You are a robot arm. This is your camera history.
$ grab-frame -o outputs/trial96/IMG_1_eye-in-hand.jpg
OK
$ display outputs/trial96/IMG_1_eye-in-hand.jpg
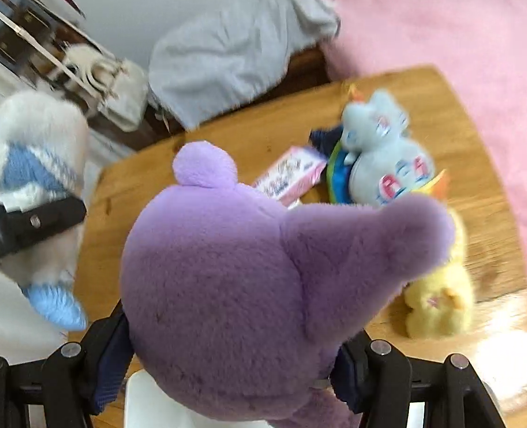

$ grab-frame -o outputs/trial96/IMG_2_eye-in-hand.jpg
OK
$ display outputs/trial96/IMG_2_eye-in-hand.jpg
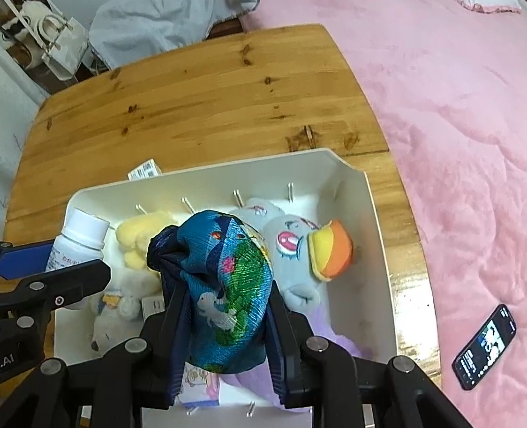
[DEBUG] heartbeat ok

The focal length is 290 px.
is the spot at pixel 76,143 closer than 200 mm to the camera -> No.
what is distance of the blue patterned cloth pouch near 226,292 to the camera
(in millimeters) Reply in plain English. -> Relative to the camera, the blue patterned cloth pouch near 226,292 sits at a depth of 101 mm.
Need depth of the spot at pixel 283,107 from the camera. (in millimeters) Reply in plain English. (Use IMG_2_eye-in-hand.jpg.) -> From the lens, the spot at pixel 283,107 is about 391 mm away.
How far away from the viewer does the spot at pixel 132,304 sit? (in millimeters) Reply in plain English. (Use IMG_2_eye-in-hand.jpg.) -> The depth of the spot at pixel 132,304 is 247 mm.
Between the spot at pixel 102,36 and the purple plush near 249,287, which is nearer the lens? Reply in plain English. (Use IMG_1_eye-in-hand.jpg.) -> Between the purple plush near 249,287 and the spot at pixel 102,36, the one closer to the camera is the purple plush near 249,287.
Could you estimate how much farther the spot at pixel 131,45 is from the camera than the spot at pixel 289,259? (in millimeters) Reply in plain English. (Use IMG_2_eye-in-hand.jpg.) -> The extra depth of the spot at pixel 131,45 over the spot at pixel 289,259 is 471 mm.
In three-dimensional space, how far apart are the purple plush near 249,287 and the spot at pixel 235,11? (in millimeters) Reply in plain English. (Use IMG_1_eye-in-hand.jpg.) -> The 3D distance between the purple plush near 249,287 and the spot at pixel 235,11 comes to 800 mm.
